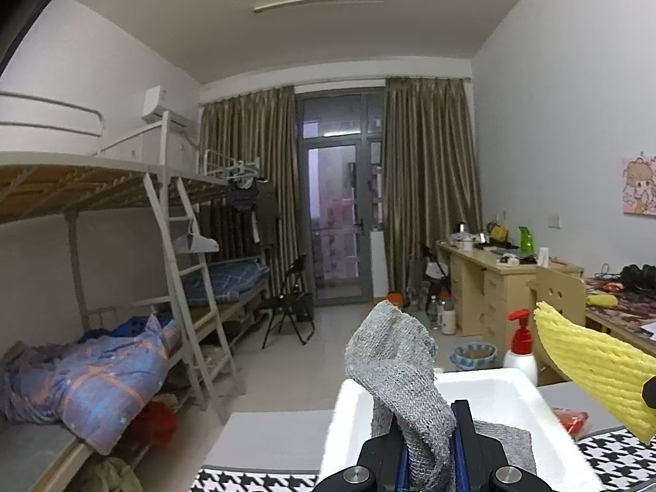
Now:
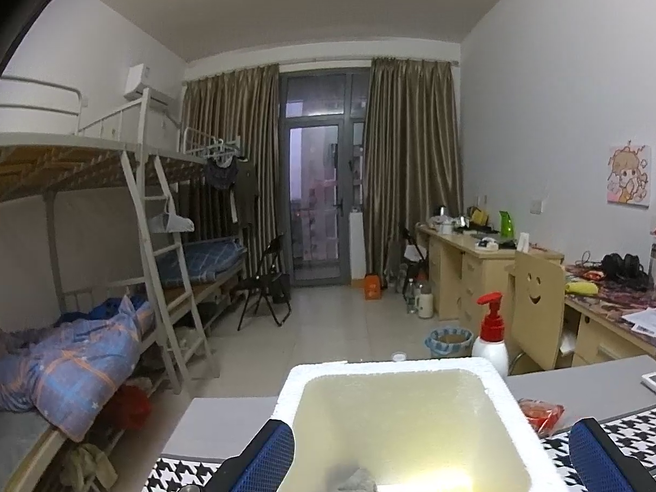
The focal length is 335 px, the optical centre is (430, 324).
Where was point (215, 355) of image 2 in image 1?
[241, 372]
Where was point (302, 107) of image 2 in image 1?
[318, 127]
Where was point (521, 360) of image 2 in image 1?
[545, 372]
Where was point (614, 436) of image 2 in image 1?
[635, 439]
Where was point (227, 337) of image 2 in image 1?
[252, 355]
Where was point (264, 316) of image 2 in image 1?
[288, 334]
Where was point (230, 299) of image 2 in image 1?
[254, 318]
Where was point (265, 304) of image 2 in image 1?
[289, 322]
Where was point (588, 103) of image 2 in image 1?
[599, 115]
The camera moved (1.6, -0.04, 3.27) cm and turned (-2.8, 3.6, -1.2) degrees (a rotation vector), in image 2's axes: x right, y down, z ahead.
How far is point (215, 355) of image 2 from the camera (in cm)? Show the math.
In image 1: (241, 372)
Lens distortion: too large to triangulate
Depth by eye ≈ 206.3 cm
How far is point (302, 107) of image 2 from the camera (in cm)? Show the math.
In image 1: (318, 127)
Lens distortion: too large to triangulate
Depth by eye ≈ 295.2 cm
